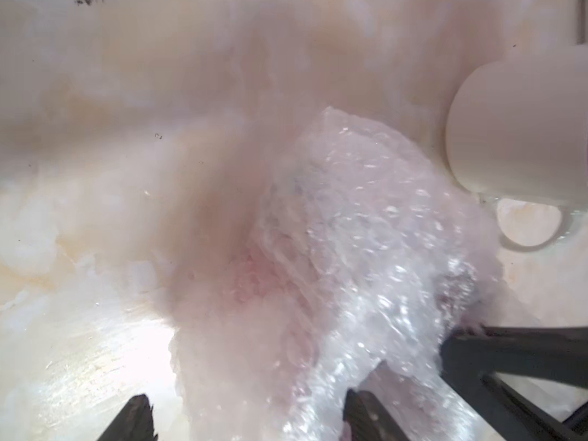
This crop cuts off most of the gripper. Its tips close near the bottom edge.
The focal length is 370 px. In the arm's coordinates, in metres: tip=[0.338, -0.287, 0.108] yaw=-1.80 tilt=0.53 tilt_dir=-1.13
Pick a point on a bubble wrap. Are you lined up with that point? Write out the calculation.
Bubble wrap: at (341, 249)
Spot straight below the gripper: (163, 296)
Offset right in the image: about 0.046 m
Offset up in the image: about 0.034 m
Image right, in the arm's axes = (cos(yaw), sin(yaw)) = (cos(-1.80), sin(-1.80)) = (-0.227, -0.974)
Image up, in the arm's axes = (-sin(yaw), cos(yaw)) = (0.974, -0.227)
Move = offset right * image right + offset up * image up = 0.046 * (-0.227, -0.974) + 0.034 * (0.974, -0.227) = (0.023, -0.053) m
Goal = tip + move = (0.338, -0.287) + (0.023, -0.053) = (0.361, -0.340) m
Length of the move = sqrt(0.023^2 + (-0.053)^2) = 0.058 m
Lined up (within 0.02 m)? 0.058 >= 0.02, so no
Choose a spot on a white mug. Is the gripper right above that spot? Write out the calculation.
White mug: at (540, 123)
Spot straight below the gripper: (163, 296)
Offset right in the image: about 0.188 m
Offset up in the image: about 0.079 m
Image right, in the arm's axes = (cos(yaw), sin(yaw)) = (cos(-1.80), sin(-1.80)) = (-0.227, -0.974)
Image up, in the arm's axes = (-sin(yaw), cos(yaw)) = (0.974, -0.227)
Move = offset right * image right + offset up * image up = 0.188 * (-0.227, -0.974) + 0.079 * (0.974, -0.227) = (0.034, -0.201) m
Goal = tip + move = (0.338, -0.287) + (0.034, -0.201) = (0.372, -0.488) m
Length of the move = sqrt(0.034^2 + (-0.201)^2) = 0.204 m
Lined up (within 0.02 m)? 0.204 >= 0.02, so no
